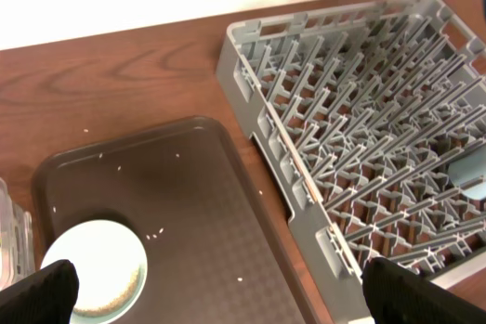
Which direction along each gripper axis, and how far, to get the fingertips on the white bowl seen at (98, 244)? 6.1 in to the left, then 7.2 in down, then 9.0 in forward
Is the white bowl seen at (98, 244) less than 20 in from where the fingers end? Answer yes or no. yes
